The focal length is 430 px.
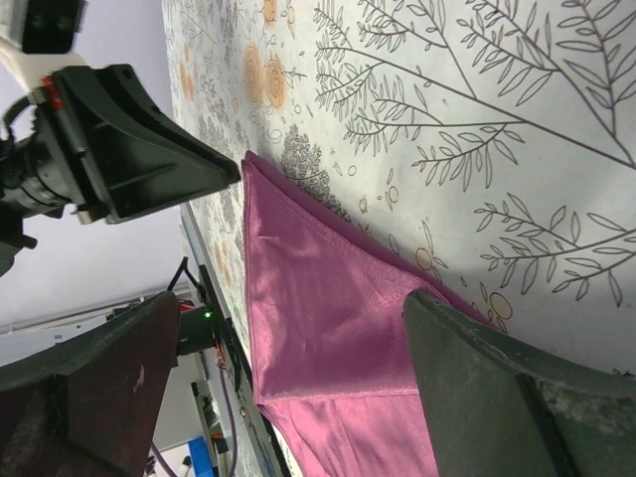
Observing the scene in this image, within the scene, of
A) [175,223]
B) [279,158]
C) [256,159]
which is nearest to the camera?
[279,158]

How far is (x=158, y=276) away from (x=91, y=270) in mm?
138

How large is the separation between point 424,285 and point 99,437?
0.106 m

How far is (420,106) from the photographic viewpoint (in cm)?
13.6

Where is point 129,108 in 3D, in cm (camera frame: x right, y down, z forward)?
(-12.7, -8.7, 28.1)

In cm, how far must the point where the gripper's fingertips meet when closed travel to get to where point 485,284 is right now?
6.2

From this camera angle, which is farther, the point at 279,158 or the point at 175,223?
the point at 175,223

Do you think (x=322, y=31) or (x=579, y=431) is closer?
(x=579, y=431)

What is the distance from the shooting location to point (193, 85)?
466 mm

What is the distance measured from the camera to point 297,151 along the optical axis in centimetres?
23.5

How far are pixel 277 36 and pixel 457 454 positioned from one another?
209 mm

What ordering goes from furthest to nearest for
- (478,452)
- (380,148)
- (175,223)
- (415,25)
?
1. (175,223)
2. (380,148)
3. (415,25)
4. (478,452)

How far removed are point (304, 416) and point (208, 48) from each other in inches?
12.25

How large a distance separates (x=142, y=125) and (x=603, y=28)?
26.3 cm

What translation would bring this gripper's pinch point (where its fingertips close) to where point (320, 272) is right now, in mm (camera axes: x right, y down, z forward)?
(10, -3, 71)

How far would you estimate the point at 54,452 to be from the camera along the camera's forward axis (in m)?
0.069

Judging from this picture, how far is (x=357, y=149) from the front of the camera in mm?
177

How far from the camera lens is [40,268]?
79.2 centimetres

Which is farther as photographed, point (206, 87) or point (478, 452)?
point (206, 87)

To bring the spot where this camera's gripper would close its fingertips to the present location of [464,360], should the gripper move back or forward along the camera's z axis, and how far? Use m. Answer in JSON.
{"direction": "back", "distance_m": 0.052}

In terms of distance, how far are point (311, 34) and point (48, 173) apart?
0.210m

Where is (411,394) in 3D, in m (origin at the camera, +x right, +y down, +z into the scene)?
(0.036, 0.060, 0.166)

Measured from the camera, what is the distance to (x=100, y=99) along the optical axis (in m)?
0.258

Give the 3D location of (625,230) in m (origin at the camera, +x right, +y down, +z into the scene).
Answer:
(0.061, -0.002, 0.088)

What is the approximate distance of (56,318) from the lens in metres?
0.877

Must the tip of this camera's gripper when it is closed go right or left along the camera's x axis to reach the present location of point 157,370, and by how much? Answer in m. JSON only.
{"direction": "left", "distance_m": 0.037}

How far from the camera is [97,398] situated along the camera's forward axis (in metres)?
0.085
